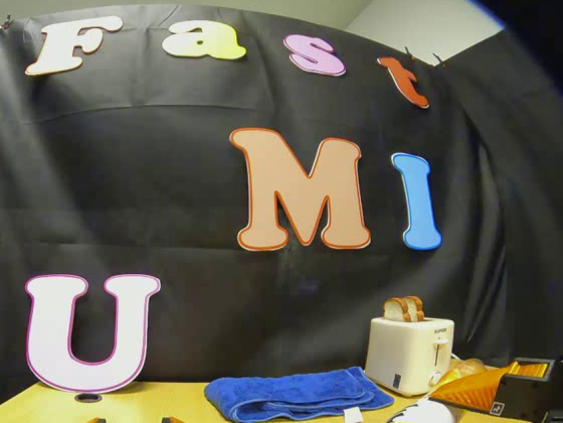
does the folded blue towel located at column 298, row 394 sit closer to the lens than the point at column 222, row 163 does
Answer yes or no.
yes
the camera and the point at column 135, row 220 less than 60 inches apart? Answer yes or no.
yes
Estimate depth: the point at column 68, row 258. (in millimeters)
557
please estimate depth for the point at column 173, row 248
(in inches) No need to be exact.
25
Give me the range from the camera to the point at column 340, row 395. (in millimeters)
493
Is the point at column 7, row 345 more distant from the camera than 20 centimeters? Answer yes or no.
yes
